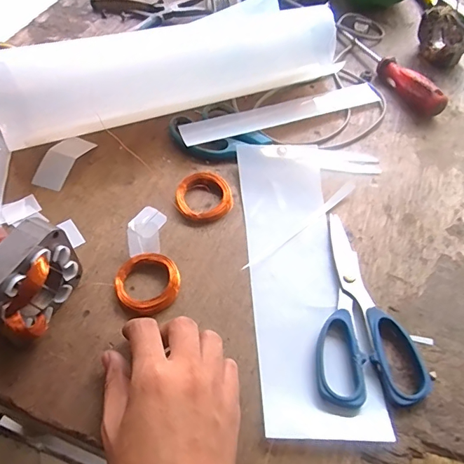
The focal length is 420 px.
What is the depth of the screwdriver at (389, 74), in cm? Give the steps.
Edges: (337, 25), (433, 116)
Physical size across the view ≈ 17.3 cm
Size in pixels = √((433 − 337)² + (116 − 25)²) = 132 px
Distance = focal length × physical size ÷ size in pixels = 420 × 17.3 ÷ 132 = 55.0 cm
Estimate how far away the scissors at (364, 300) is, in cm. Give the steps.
Edges: (328, 219), (430, 391)
Physical size across the view ≈ 17.3 cm
Size in pixels = √((430 − 328)² + (391 − 219)²) = 200 px
Distance = focal length × physical size ÷ size in pixels = 420 × 17.3 ÷ 200 = 36.3 cm
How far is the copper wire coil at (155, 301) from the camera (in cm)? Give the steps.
Edges: (114, 284), (180, 284)
Physical size across the view ≈ 5.8 cm
Size in pixels = 180 − 114 = 66 px
Distance = focal length × physical size ÷ size in pixels = 420 × 5.8 ÷ 66 = 36.9 cm
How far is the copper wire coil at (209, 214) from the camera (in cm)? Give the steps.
Edges: (174, 197), (233, 197)
Physical size across the view ≈ 5.9 cm
Size in pixels = 233 − 174 = 59 px
Distance = focal length × physical size ÷ size in pixels = 420 × 5.9 ÷ 59 = 42.0 cm
